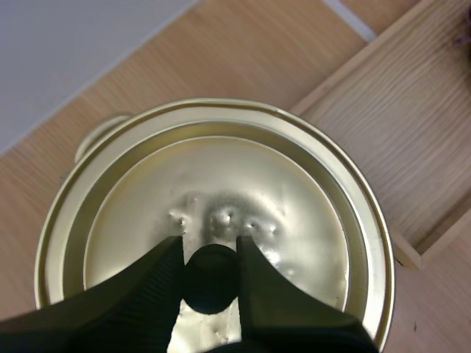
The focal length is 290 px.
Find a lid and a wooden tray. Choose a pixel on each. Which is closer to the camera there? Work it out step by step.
Lid: pixel (204, 170), depth: about 14.9 cm
Wooden tray: pixel (394, 107), depth: about 25.4 cm
Compare the depths: 14.9 < 25.4
Closer to the camera: lid
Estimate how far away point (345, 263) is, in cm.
14.2
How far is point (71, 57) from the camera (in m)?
0.283
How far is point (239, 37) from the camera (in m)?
0.280
